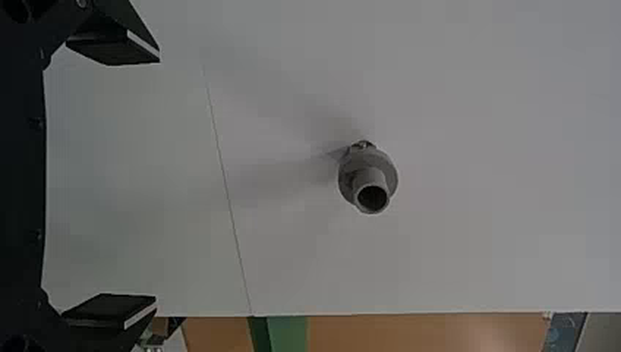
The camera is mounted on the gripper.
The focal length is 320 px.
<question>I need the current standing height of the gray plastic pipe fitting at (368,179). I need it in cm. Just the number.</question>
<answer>13</answer>
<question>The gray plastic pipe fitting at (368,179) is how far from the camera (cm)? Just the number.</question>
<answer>32</answer>
